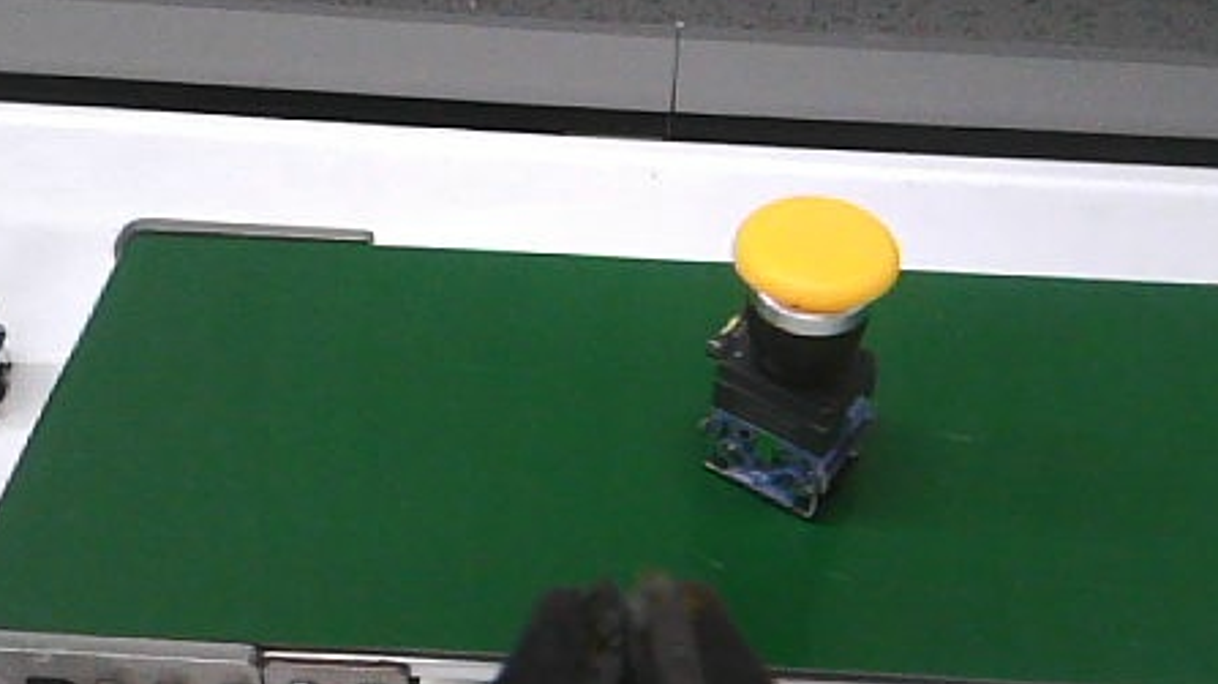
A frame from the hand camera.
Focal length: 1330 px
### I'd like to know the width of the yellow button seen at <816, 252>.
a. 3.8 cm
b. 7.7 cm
a

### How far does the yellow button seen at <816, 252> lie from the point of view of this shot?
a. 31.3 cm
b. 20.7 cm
a

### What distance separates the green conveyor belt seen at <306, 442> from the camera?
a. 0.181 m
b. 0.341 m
b

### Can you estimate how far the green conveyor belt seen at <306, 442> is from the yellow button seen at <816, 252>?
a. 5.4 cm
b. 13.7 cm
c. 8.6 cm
b

